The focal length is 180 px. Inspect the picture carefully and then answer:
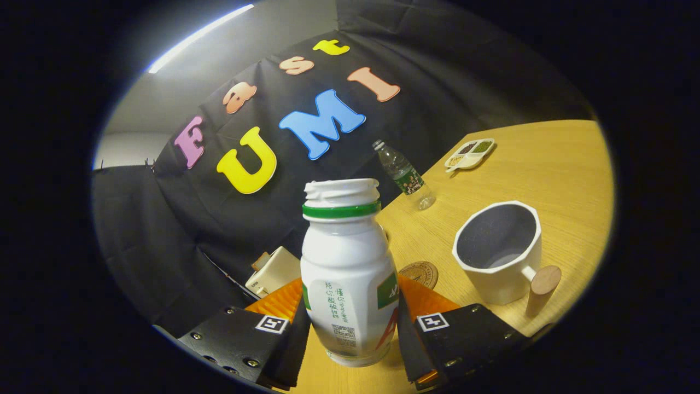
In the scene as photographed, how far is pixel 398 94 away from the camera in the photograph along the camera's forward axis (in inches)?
26.23

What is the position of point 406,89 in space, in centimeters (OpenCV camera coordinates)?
(23.5, -62.3, 66.1)

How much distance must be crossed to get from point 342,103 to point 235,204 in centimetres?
70.8

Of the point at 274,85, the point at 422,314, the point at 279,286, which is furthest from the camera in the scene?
the point at 274,85

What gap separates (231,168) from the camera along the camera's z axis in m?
0.671

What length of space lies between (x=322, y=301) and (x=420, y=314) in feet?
0.170

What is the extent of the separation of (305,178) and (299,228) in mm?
245

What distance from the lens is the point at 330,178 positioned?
0.723 meters

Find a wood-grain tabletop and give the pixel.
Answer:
(547,180)

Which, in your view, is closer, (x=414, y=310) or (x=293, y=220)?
(x=414, y=310)

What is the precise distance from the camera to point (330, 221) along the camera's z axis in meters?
0.078

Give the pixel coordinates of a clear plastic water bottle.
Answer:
(404, 175)

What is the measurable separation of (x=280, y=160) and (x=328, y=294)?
0.739 meters

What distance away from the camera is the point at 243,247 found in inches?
28.13

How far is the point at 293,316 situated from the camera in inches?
2.85

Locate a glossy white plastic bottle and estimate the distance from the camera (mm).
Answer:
(348, 279), 75 mm

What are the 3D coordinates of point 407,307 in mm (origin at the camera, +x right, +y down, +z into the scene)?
(28, 66, 81)

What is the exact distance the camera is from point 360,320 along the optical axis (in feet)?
0.246

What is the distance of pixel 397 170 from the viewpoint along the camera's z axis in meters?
0.399

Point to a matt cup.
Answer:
(499, 257)

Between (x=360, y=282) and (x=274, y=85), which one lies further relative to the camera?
(x=274, y=85)
